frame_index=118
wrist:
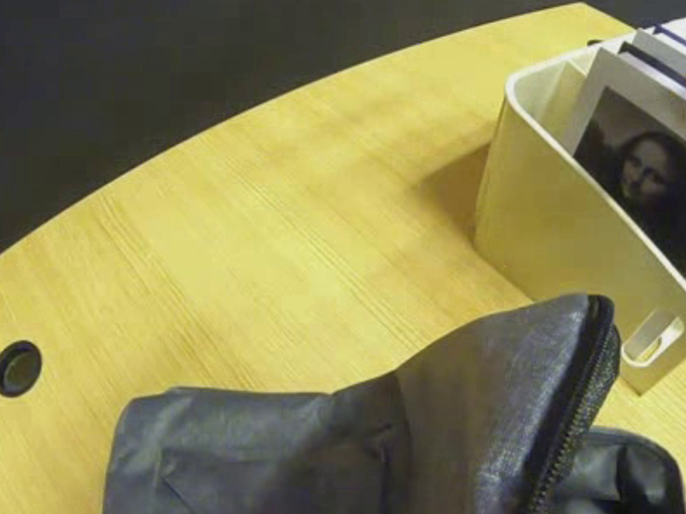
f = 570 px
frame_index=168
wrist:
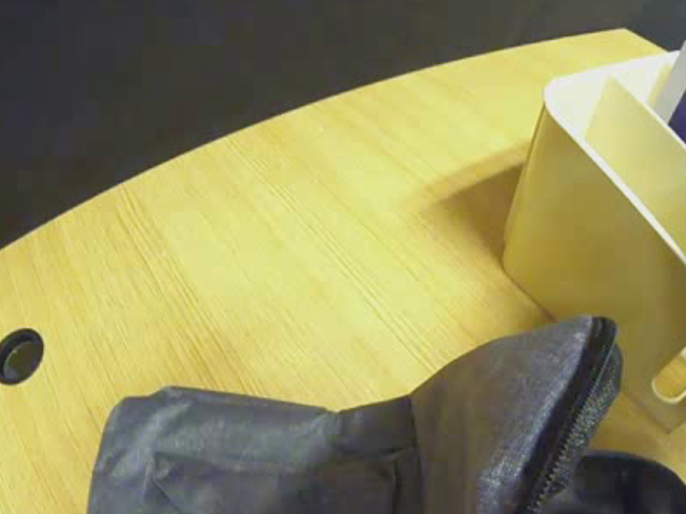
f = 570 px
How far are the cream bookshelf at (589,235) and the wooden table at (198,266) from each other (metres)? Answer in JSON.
{"estimate_m": 0.328}
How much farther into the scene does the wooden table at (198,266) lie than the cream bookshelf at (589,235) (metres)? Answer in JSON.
{"estimate_m": 0.136}
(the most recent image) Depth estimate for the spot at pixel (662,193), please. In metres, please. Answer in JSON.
{"estimate_m": 0.368}
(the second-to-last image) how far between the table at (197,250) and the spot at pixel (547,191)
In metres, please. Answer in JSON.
{"estimate_m": 0.315}
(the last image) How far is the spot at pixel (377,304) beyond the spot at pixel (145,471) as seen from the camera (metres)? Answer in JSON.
{"estimate_m": 0.121}
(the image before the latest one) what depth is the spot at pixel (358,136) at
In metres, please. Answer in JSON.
{"estimate_m": 0.601}
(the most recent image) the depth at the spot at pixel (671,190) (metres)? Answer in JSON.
{"estimate_m": 0.360}
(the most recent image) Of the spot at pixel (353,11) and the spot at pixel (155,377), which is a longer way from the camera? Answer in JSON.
{"estimate": "spot at pixel (353,11)"}
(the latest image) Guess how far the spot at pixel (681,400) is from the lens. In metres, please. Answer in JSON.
{"estimate_m": 0.339}
